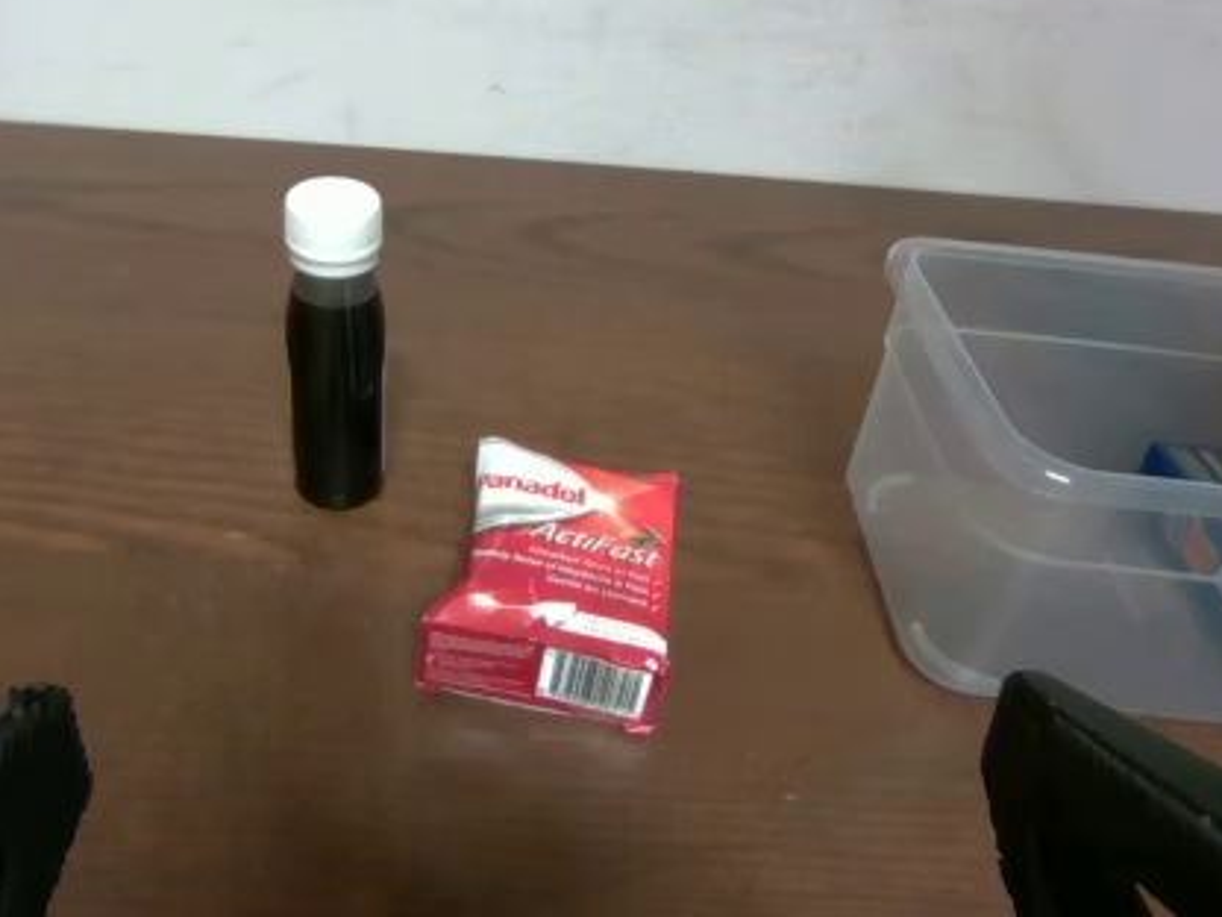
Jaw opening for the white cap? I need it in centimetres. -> 2.8
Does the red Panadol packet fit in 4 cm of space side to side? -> nope
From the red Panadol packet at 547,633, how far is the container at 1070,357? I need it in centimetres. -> 21.6
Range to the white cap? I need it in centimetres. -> 28.4
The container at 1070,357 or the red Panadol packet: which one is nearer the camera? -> red Panadol packet
